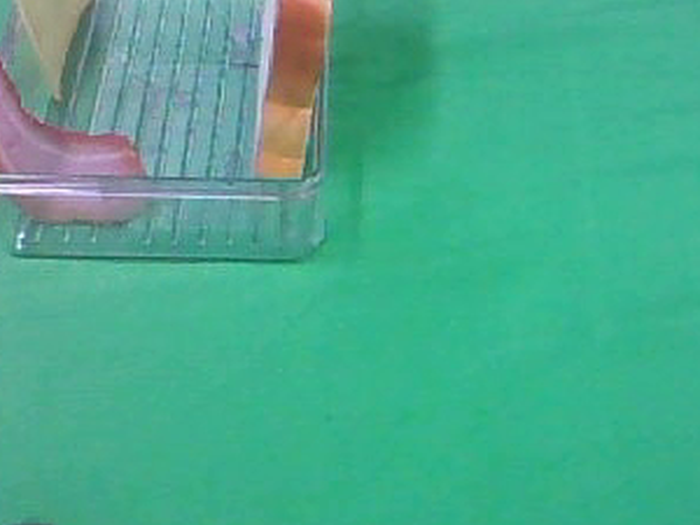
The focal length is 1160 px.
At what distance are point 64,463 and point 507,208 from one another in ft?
0.676

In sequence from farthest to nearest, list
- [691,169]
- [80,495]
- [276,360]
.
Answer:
[691,169]
[276,360]
[80,495]

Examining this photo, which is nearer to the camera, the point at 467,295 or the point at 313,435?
the point at 313,435

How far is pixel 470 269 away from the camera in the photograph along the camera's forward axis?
466 millimetres

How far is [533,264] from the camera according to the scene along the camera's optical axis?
1.537 feet

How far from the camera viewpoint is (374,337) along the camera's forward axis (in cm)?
44.4

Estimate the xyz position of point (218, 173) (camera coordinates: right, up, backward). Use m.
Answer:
(-0.056, 0.038, -0.499)

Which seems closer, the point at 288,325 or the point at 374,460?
the point at 374,460

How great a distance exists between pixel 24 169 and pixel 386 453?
178 millimetres

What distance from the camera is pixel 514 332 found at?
1.463 feet

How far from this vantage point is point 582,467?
408mm

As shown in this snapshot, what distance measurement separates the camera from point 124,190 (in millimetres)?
448

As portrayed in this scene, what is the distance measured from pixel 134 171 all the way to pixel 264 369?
102 millimetres

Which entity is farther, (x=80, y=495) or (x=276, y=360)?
(x=276, y=360)

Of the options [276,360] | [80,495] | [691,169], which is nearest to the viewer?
[80,495]

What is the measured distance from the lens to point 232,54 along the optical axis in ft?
1.799

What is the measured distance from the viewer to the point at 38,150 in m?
0.460

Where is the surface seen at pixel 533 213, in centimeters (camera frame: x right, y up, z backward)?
(7.7, 2.1, -48.7)

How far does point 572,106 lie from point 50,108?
233 millimetres

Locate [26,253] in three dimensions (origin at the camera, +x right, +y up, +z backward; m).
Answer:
(-0.128, 0.004, -0.466)

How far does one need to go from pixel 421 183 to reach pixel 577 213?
67 millimetres

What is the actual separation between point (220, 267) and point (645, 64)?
0.229 metres

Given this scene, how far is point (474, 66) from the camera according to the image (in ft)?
1.791
